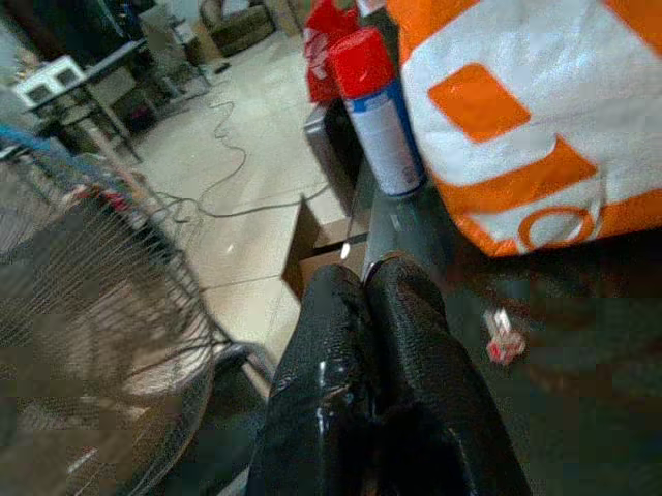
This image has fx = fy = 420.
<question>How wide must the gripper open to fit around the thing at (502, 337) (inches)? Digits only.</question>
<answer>0.9</answer>
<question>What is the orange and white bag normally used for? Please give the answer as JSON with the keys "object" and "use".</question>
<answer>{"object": "orange and white bag", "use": "carrying or holding items"}</answer>
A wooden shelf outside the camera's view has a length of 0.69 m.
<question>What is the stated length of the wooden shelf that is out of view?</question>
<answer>The stated length of the wooden shelf is 0.69 m.</answer>
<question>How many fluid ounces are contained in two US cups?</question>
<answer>16 US fluid ounces</answer>
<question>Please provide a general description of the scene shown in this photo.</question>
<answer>The photo shows a cluttered indoor room seen from above a dark, glossy surface, with a black gripper reaching in from below. An orange and white bag and a can with a red cap rest on the surface, while a wire grille occupies the left side. In the background, a dark cable runs across a pale tiled floor towards furniture and assorted items.</answer>
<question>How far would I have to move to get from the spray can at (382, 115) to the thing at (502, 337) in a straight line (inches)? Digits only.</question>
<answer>10.1</answer>
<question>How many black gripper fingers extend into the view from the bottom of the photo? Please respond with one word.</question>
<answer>Two</answer>
